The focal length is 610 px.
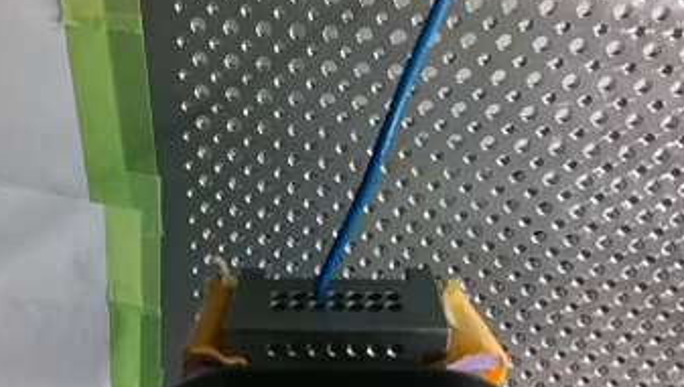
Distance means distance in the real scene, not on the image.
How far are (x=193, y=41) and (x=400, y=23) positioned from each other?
12.4 centimetres

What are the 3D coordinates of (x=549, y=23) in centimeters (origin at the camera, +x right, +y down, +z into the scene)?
(11.5, -9.5, 34.9)

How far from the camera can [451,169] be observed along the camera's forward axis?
390 millimetres

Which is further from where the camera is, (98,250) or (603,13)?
(98,250)

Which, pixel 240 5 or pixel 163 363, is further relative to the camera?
pixel 163 363

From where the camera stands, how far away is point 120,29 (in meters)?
0.374

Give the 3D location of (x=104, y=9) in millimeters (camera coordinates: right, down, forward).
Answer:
(-143, -111, 370)

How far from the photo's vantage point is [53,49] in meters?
0.384

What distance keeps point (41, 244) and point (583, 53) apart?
385 millimetres

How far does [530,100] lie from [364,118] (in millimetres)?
98

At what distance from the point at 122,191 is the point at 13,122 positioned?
84mm

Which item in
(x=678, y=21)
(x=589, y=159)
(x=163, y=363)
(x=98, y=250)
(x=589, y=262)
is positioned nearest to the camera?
(x=678, y=21)

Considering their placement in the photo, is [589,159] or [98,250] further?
[98,250]

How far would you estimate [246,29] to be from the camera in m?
0.366

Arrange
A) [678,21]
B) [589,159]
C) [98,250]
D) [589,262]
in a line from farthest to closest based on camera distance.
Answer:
[98,250]
[589,262]
[589,159]
[678,21]

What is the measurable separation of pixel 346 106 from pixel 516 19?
0.108 m

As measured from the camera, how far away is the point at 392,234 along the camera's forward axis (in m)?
0.407

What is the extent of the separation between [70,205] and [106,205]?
28 millimetres

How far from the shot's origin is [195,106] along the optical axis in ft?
1.270

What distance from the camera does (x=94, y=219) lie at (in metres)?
0.427

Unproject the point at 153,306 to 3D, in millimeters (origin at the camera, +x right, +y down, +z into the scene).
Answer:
(-141, 85, 450)

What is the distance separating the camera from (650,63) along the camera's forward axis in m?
0.352

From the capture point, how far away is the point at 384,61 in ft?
1.197
